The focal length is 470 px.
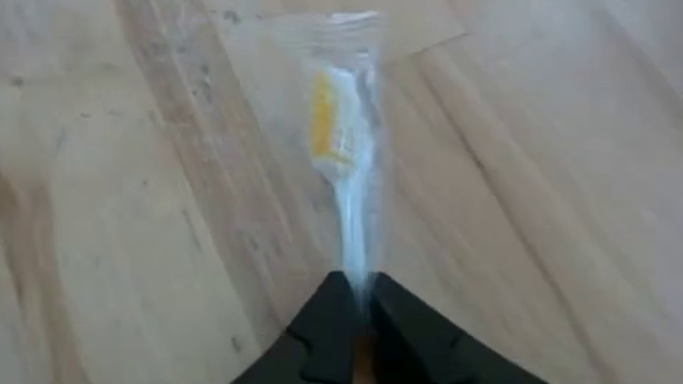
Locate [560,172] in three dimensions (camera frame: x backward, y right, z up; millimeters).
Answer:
(-130, 59, 5)

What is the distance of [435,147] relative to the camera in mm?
129

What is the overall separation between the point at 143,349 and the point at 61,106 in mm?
69

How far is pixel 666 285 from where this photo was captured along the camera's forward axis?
0.399ft

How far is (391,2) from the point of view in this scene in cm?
14.5

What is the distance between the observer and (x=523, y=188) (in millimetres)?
127

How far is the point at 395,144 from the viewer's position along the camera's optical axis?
128mm

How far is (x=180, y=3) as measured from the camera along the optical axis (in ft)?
0.451

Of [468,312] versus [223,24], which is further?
[223,24]

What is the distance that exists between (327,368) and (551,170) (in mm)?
94

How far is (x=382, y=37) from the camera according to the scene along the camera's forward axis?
0.140m

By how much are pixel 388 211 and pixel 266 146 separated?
0.119 ft

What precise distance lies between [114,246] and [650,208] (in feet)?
0.454

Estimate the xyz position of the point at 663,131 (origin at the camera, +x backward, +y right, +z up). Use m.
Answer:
(-0.138, 0.091, 0.017)

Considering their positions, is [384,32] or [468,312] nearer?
[468,312]

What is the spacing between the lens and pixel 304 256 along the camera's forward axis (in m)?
0.114

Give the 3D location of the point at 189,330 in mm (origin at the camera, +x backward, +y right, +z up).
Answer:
(-105, -35, -32)

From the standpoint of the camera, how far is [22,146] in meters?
0.117

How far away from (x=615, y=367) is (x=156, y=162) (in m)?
0.123

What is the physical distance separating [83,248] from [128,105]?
0.040 metres
